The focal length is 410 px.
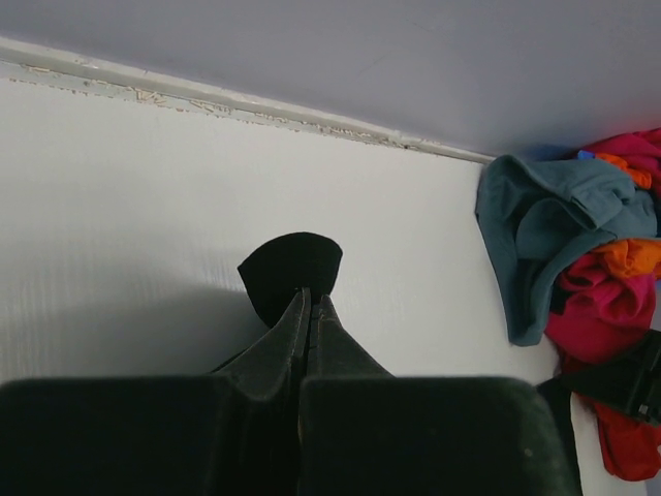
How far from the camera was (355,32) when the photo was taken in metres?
0.238

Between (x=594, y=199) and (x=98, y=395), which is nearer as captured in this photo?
(x=98, y=395)

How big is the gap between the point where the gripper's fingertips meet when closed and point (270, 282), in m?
0.020

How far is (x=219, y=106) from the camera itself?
26.4cm

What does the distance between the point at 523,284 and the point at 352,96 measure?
0.308 m

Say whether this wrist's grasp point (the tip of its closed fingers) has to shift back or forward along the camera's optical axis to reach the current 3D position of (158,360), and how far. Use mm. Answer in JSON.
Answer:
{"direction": "forward", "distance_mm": 63}

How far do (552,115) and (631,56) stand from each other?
0.099 meters

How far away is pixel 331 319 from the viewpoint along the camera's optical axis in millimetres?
114

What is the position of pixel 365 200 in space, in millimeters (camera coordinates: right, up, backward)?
(27, 44, -340)

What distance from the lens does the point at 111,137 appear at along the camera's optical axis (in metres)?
0.216

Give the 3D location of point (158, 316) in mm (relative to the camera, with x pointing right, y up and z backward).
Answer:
(-94, -34, -217)

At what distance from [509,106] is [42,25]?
1.182 feet

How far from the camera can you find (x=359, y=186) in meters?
0.339

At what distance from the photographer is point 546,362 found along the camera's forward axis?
52.3cm

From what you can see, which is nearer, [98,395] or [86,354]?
[98,395]

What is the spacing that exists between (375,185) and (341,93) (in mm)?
83

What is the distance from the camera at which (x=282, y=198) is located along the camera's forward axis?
0.284 meters

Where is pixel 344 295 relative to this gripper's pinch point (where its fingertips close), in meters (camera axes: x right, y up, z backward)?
(0.015, -0.013, -0.161)

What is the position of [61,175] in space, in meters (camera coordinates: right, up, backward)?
(-0.135, 0.039, -0.199)

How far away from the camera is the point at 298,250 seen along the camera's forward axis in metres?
0.154

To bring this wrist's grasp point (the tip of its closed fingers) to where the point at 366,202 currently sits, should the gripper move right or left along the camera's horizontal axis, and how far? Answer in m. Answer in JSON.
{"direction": "right", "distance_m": 0.034}

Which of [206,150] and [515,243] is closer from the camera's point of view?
[206,150]

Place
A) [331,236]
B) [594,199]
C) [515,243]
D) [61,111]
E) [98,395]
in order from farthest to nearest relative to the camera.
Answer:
[515,243]
[594,199]
[331,236]
[61,111]
[98,395]

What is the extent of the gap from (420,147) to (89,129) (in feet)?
0.985

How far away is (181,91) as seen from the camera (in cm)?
24.8

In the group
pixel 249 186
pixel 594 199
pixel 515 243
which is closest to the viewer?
pixel 249 186

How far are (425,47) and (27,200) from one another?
0.244 m
